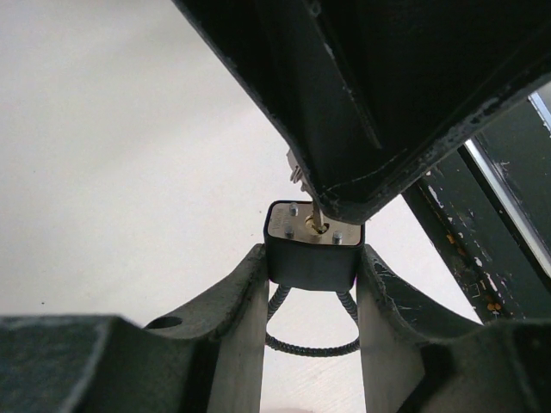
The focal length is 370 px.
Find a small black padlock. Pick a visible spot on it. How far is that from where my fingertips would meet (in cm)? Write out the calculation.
Where the fingertips would meet: pixel (315, 251), depth ≈ 14.9 cm
Small black padlock: pixel (312, 254), depth ≈ 12.4 cm
Ahead = object depth - fingertip depth = 12.4 - 14.9 = -2.5 cm
Right of the fingertips ≈ -0.1 cm
Down from the fingertips ≈ -0.2 cm
Total distance = √(ahead² + right² + down²) = √((-2.5)² + (-0.1)² + (-0.2)²) = 2.5 cm
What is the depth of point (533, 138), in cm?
33.1
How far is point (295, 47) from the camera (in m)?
0.068
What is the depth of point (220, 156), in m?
0.337
